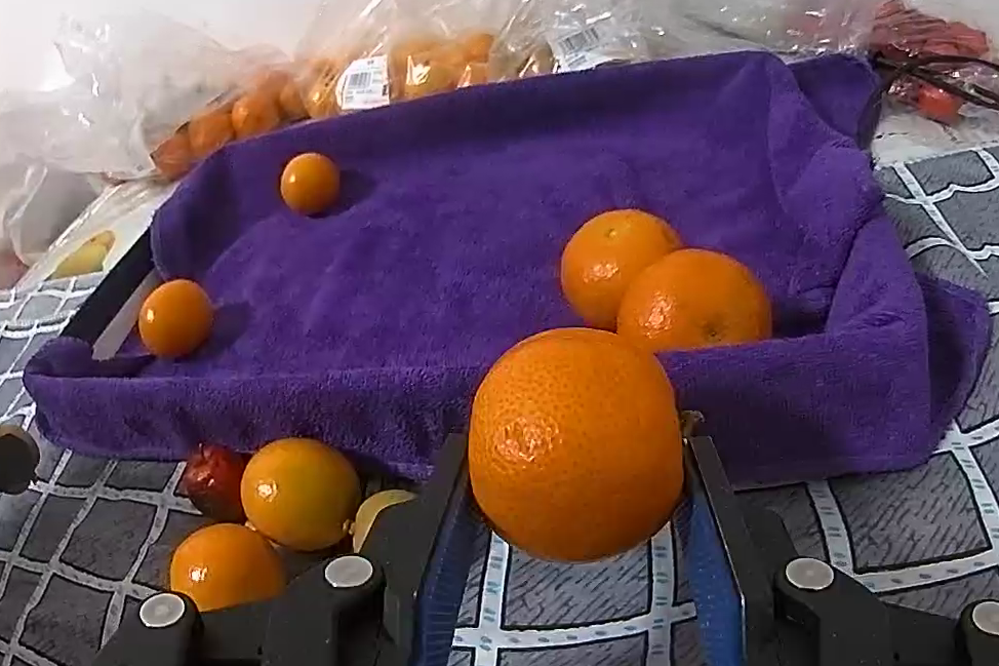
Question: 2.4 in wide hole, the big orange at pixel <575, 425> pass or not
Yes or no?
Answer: yes

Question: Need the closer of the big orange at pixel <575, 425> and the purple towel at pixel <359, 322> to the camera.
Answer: the big orange

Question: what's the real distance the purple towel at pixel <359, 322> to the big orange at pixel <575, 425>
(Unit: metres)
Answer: 0.159 m

